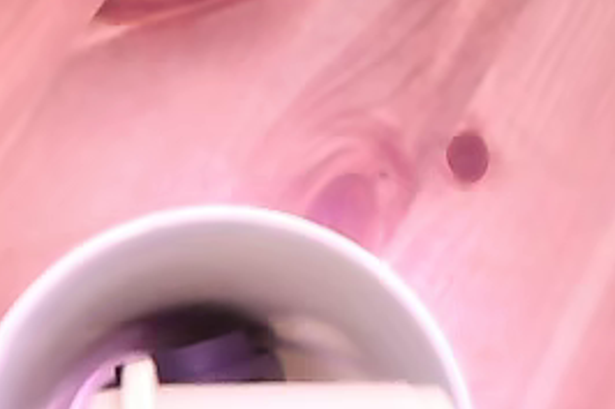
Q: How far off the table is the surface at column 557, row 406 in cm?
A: Its height is 0.0 centimeters.
